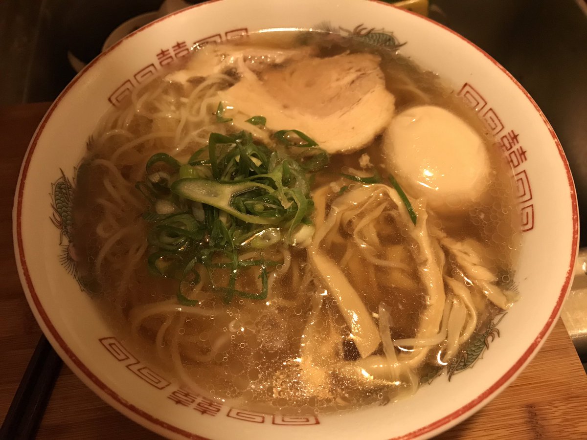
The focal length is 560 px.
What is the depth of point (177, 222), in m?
0.182
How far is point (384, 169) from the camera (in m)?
0.212
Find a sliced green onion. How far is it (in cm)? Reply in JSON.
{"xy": [219, 196], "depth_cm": 18.2}
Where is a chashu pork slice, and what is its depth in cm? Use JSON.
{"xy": [319, 99], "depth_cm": 22.7}
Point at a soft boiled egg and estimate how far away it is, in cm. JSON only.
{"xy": [437, 157], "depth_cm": 20.7}
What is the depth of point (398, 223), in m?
0.201
